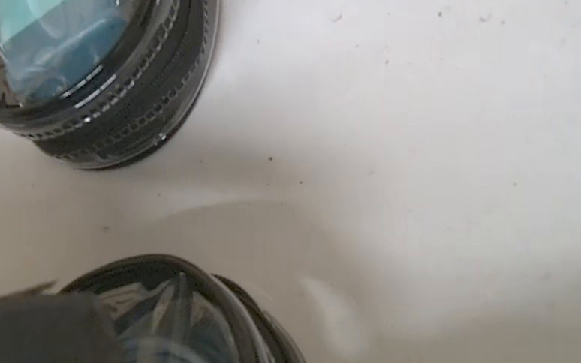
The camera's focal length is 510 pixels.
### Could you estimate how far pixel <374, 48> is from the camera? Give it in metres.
Estimated at 0.153 metres.

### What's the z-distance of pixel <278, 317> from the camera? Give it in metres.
Maybe 0.135 metres.

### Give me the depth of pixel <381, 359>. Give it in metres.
0.127 metres, roughly.

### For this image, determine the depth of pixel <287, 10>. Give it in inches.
About 6.5 inches from the camera.

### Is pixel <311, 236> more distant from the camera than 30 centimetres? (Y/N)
N.

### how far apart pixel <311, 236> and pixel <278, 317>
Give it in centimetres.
I'd say 2.3 centimetres.

